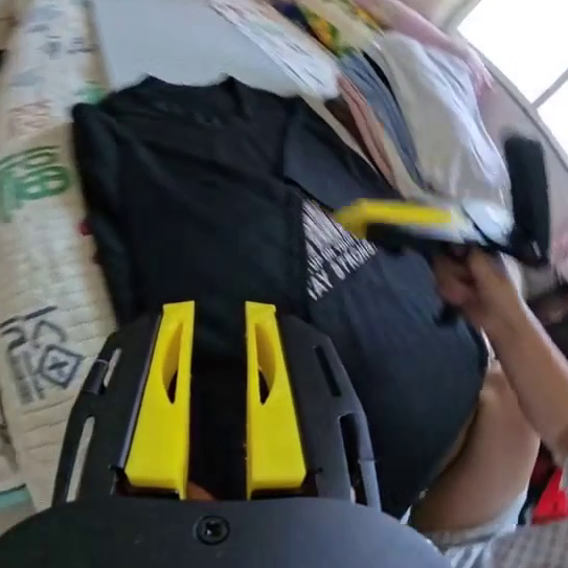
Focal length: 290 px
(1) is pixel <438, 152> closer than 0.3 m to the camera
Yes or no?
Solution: no
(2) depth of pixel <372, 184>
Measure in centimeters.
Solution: 53.0 cm
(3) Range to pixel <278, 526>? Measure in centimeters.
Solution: 4.4 cm
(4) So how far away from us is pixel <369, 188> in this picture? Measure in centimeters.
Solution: 51.5 cm
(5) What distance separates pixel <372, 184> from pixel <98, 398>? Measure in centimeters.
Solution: 55.7 cm
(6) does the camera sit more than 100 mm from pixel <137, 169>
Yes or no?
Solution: yes
